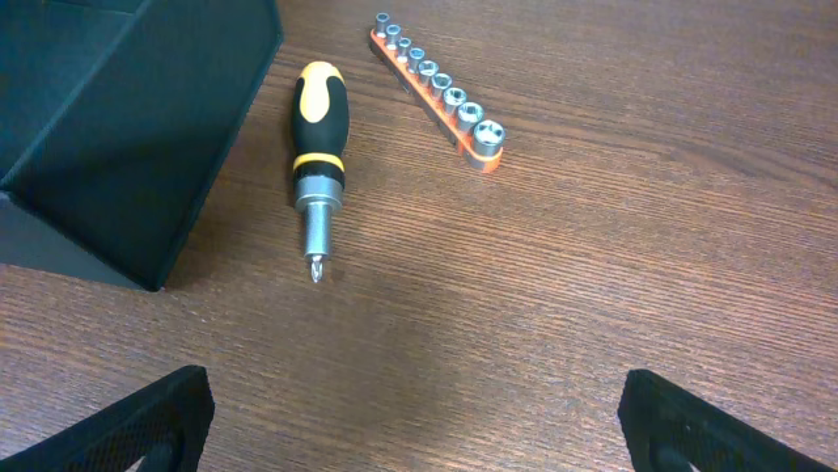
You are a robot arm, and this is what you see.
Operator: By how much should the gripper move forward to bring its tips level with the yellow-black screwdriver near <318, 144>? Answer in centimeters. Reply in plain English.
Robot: The axial distance from the jaws to the yellow-black screwdriver near <318, 144> is 12.9cm.
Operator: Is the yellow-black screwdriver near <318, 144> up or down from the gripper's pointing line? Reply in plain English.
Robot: To aim directly at the yellow-black screwdriver near <318, 144>, the end effector must shift, in its own frame, up.
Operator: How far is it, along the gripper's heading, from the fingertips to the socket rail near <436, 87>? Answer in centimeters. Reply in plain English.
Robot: The forward distance from the fingertips along the approach axis to the socket rail near <436, 87> is 17.7cm.
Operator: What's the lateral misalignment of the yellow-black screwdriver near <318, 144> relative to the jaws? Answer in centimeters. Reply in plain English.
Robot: I need to move sideways to line up with the yellow-black screwdriver near <318, 144>, and the move is 4.6cm to the left.
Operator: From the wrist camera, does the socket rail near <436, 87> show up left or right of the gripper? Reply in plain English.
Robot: For alignment with the socket rail near <436, 87>, the direction of travel is right.
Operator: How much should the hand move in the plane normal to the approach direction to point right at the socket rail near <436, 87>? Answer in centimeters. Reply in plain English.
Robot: The sideways and vertical offset from the gripper's axis to the socket rail near <436, 87> is 1.1cm to the right and 4.8cm up.
